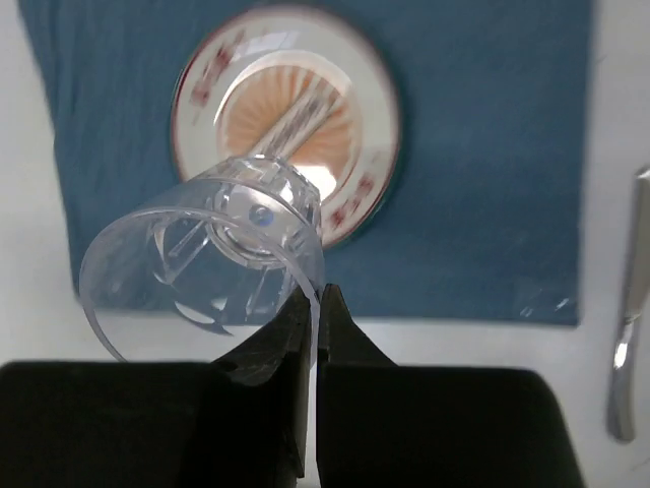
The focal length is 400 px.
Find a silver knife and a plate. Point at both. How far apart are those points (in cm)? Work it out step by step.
Silver knife: at (620, 429), depth ≈ 32.6 cm
Plate: at (285, 81), depth ≈ 32.2 cm
Difference in the image plane ≈ 39.6 cm
Depth difference = 32.6 − 32.2 = 0.4 cm
Distance = √(difference in the image plane² + depth difference²) = √(39.6² + 0.4²) = 39.6 cm
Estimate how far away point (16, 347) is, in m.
0.466
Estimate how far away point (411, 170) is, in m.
0.312
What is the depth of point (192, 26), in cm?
32.9
